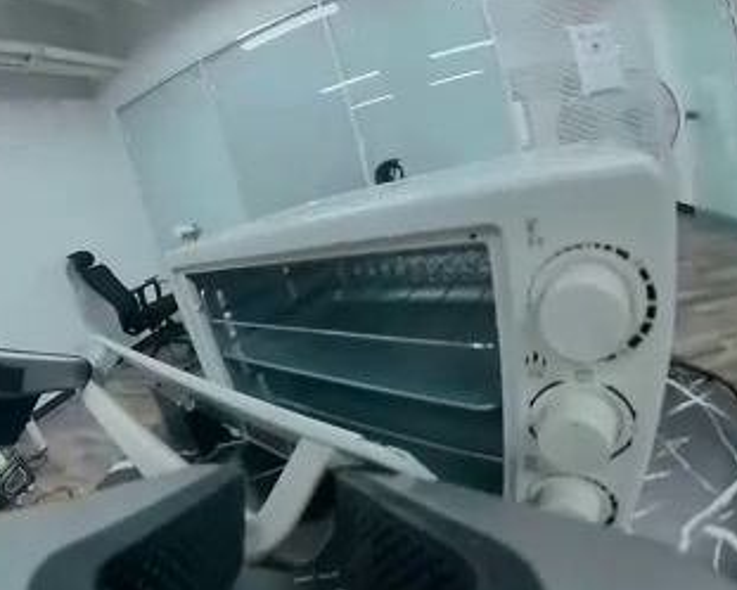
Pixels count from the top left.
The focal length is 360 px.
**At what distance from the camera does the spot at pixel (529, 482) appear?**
0.19m, roughly.

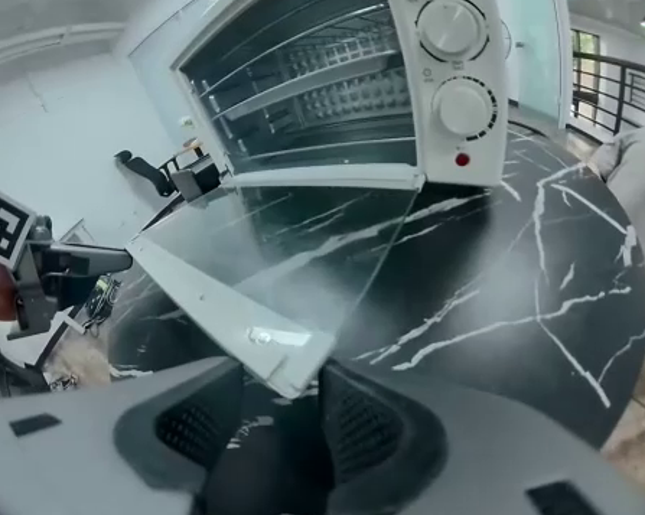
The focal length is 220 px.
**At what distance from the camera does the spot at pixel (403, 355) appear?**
0.13m, roughly.

